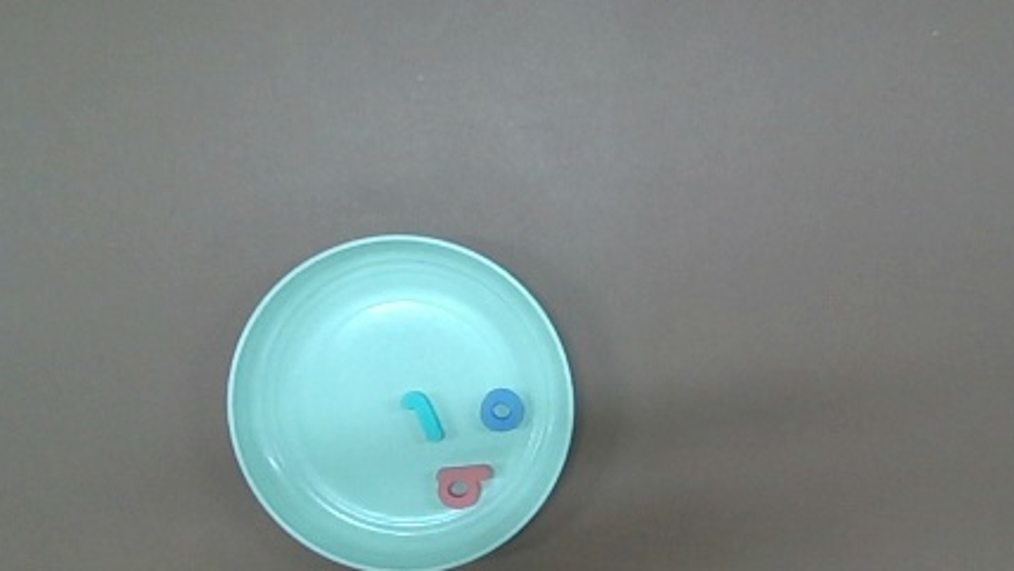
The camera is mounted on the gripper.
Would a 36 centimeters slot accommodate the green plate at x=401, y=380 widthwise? yep
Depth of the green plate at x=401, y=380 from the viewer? Around 22 inches.
